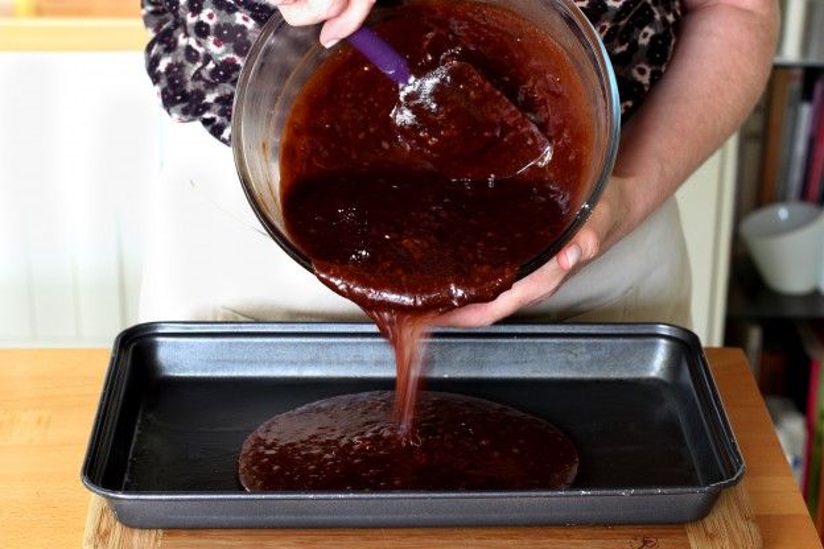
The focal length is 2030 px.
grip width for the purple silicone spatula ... 0.2 feet
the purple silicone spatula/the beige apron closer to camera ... the purple silicone spatula
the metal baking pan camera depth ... 4.2 feet
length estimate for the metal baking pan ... 1.3 feet
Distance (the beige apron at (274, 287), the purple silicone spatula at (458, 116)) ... 0.8 feet
